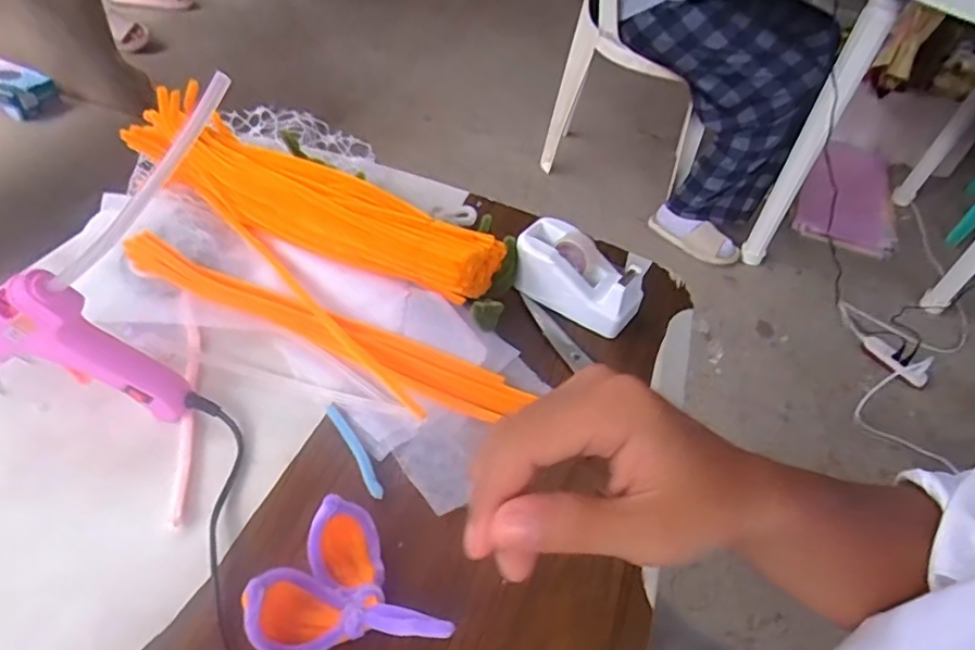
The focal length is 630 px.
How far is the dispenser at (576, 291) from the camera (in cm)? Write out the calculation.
Endpoints: (516, 244), (641, 303)
Actual size ≈ 10.9 cm
Apparent size = √((641 - 516)² + (303 - 244)²) = 138 px
Depth = focal length × actual size / apparent size = 630 × 10.9 / 138 = 49.8 cm
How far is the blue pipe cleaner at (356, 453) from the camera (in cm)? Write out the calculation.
Endpoints: (331, 404), (382, 498)
Actual size ≈ 6.7 cm
Apparent size = √((382 - 331)² + (498 - 404)²) = 107 px
Depth = focal length × actual size / apparent size = 630 × 6.7 / 107 = 39.4 cm
